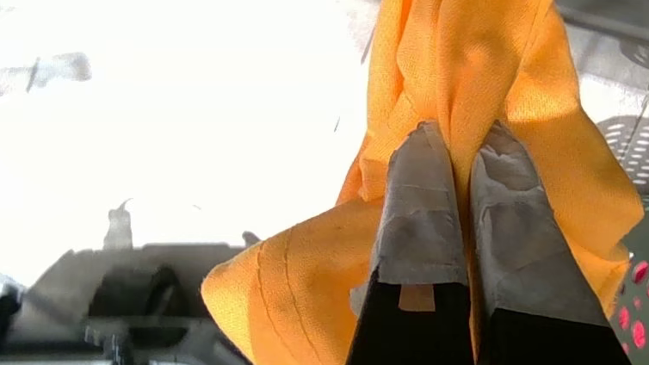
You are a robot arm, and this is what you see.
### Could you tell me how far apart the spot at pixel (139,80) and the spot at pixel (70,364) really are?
32.2 centimetres.

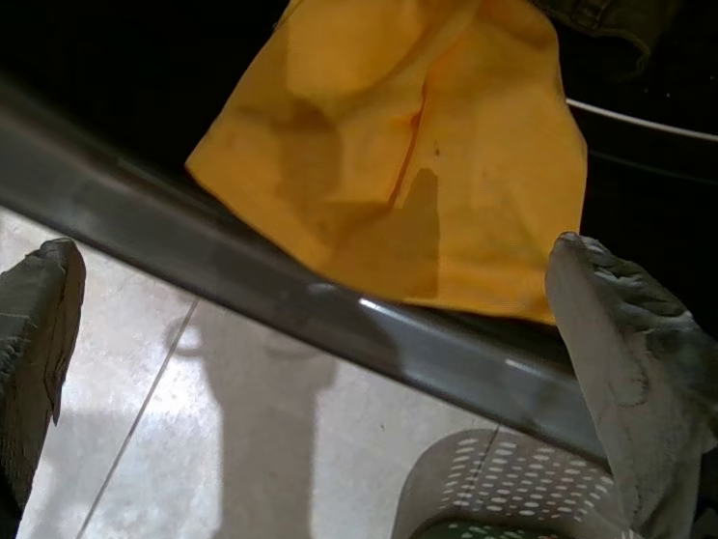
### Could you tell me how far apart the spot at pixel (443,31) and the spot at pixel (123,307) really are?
43.8 centimetres.

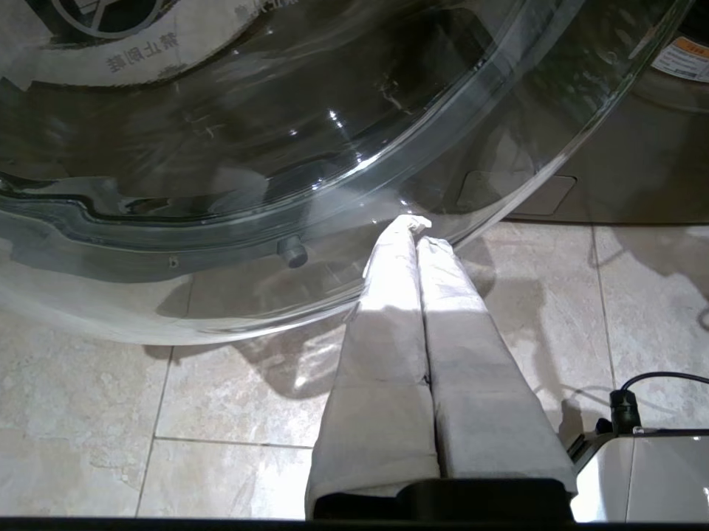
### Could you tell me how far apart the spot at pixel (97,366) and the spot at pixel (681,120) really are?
86.1 centimetres.

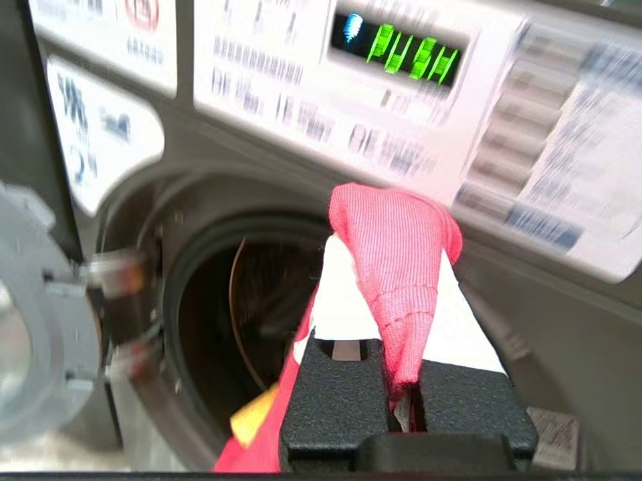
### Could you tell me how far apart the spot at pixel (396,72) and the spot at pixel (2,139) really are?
50.2 centimetres.

